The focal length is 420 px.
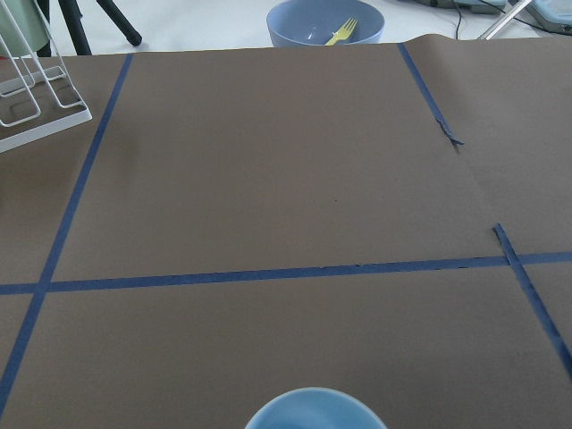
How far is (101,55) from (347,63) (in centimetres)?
35.5

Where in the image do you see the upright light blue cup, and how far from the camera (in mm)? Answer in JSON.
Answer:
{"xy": [317, 410], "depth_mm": 219}

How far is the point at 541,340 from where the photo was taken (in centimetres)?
31.1

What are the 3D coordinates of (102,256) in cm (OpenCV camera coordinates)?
(-16.3, 3.5, 36.7)

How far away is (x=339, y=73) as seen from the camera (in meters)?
0.564

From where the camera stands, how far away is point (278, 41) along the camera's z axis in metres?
0.662

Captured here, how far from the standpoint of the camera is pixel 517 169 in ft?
1.431

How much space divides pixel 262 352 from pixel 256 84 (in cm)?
36.7

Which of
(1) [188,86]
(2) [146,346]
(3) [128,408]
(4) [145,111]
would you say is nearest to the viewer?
(3) [128,408]

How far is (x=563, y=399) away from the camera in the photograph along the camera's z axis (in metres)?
0.283

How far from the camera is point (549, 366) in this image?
298 millimetres

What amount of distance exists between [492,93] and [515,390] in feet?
1.256

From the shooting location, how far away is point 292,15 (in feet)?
2.440

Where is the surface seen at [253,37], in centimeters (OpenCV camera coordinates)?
(-6.9, -37.2, 86.0)

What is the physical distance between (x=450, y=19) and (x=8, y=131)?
868mm

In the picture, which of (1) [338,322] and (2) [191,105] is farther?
(2) [191,105]

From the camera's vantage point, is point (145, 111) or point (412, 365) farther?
point (145, 111)

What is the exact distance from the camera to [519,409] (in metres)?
0.279
